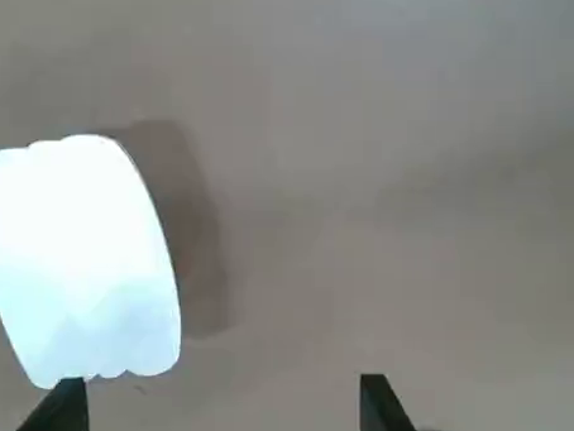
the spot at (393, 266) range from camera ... 31.6 cm
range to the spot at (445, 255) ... 31.4 cm
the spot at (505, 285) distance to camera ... 31.8 cm
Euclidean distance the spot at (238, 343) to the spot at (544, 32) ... 26.4 cm
